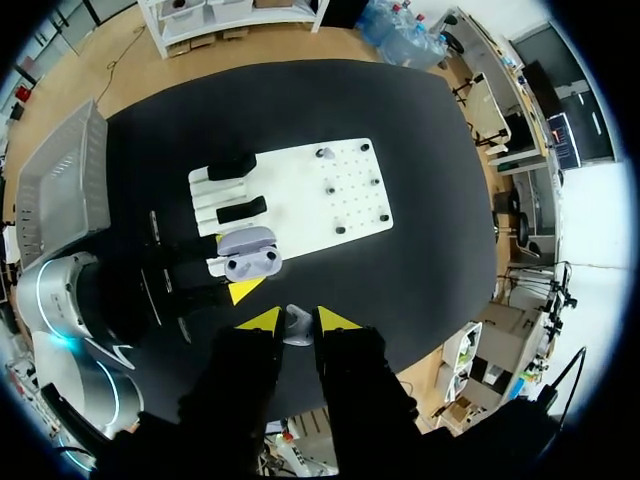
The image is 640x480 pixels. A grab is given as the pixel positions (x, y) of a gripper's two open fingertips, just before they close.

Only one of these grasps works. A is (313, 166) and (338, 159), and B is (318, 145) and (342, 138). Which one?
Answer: A

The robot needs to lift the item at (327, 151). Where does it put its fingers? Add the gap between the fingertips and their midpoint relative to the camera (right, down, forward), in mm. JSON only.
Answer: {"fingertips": [[308, 167], [336, 148]], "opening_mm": 57, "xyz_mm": [24, -112, 298]}

